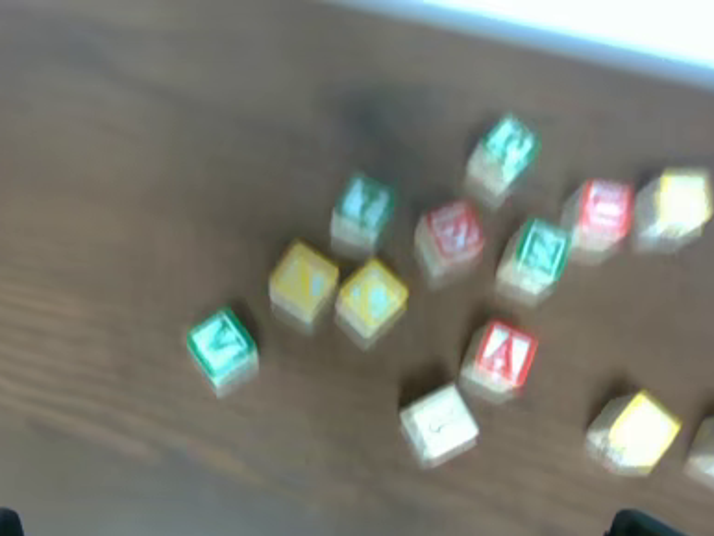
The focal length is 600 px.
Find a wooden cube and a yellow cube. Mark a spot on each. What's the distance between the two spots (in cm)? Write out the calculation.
Wooden cube: pixel (635, 426), depth ≈ 33.3 cm
Yellow cube: pixel (302, 280), depth ≈ 34.1 cm
Difference across the image ≈ 20.3 cm
Depth difference = 34.1 - 33.3 = 0.8 cm
Distance = sqrt(difference across the image^2 + depth difference^2) = sqrt(20.3^2 + 0.8^2) = 20.3 cm
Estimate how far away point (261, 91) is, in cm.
40.5
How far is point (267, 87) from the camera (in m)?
0.406
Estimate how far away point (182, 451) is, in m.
0.342
